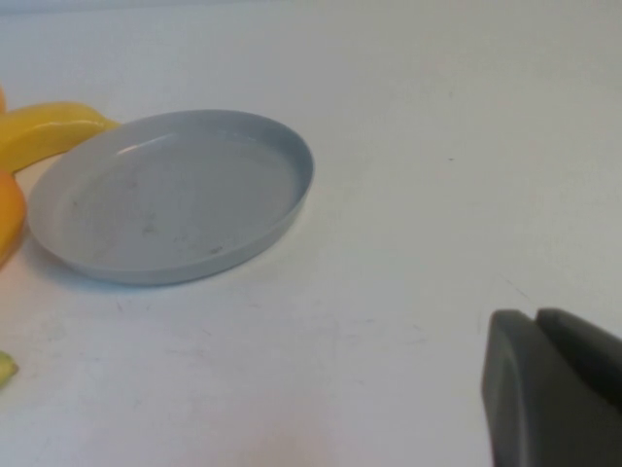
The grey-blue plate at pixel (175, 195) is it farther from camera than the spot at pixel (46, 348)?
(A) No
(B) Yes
(B) Yes

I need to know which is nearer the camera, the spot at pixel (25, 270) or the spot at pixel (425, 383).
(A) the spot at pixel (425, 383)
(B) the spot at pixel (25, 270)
(A) the spot at pixel (425, 383)

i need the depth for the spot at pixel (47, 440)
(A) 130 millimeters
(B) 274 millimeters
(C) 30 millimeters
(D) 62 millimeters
(B) 274 millimeters

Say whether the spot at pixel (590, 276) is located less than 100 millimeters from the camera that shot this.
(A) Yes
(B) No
(B) No

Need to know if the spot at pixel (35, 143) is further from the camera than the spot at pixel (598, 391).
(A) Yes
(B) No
(A) Yes

